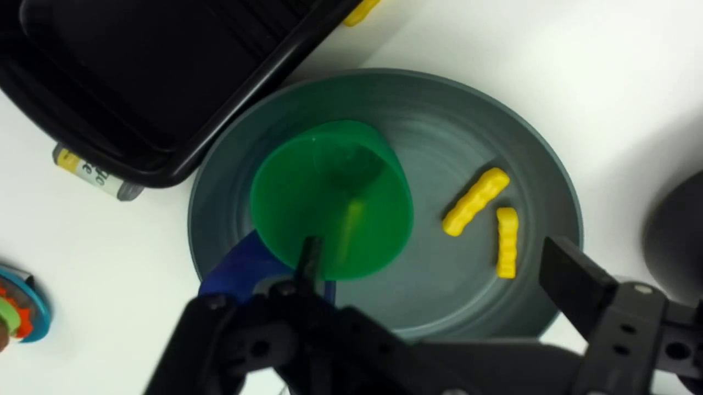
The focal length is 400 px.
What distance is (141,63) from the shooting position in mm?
252

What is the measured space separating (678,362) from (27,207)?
0.407m

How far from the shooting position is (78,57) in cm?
25.4

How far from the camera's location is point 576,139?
24.5 cm

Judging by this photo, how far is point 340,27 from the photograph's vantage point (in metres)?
0.228

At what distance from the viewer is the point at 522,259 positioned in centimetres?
27.7

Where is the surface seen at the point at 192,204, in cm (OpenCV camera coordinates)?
(-10.1, 0.4, 25.3)

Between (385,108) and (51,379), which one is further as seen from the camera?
(51,379)

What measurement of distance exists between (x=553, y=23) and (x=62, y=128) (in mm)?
292

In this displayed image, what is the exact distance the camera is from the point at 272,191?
213mm

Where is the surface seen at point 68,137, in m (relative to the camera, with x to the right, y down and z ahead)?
(-0.176, -0.037, 0.249)

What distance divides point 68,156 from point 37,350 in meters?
0.271

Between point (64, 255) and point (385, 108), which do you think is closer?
point (385, 108)

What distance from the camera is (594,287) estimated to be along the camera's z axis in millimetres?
126

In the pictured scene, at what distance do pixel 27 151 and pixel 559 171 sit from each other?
1.180ft

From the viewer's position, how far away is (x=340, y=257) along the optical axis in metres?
0.223

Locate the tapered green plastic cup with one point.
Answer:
(324, 202)

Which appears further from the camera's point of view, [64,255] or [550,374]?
[64,255]
